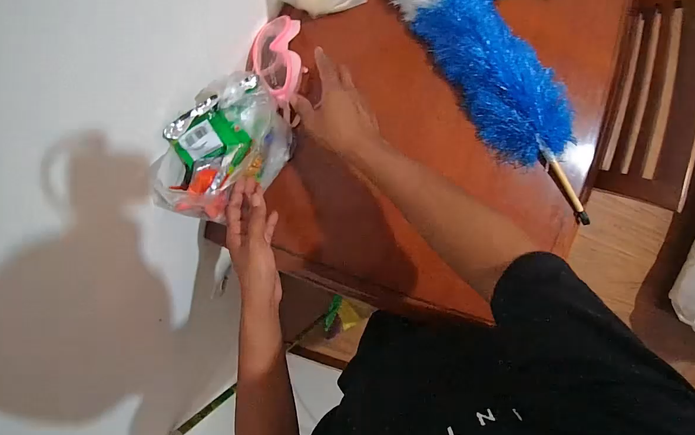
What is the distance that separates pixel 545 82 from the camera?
1.466 feet

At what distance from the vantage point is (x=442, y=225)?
0.340 m

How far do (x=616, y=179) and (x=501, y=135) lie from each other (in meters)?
0.222

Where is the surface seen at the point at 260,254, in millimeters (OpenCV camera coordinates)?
(-99, 42, 404)

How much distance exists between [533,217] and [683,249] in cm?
134.4

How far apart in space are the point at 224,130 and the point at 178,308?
0.331m

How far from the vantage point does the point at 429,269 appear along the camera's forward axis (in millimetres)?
559

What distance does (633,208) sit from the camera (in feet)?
3.573

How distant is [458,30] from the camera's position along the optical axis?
0.445m

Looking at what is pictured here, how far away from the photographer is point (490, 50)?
435 mm

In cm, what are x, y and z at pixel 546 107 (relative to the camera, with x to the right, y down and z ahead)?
(28.4, -15.9, 44.6)

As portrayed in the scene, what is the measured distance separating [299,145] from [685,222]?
1.702 m

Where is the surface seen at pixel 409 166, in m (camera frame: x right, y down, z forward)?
(0.065, -0.054, 0.374)

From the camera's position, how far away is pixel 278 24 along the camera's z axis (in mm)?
508

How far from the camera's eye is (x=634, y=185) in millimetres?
429

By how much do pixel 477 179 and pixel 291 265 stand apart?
13.13 inches

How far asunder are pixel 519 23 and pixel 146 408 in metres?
0.884

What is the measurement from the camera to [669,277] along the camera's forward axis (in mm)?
1129
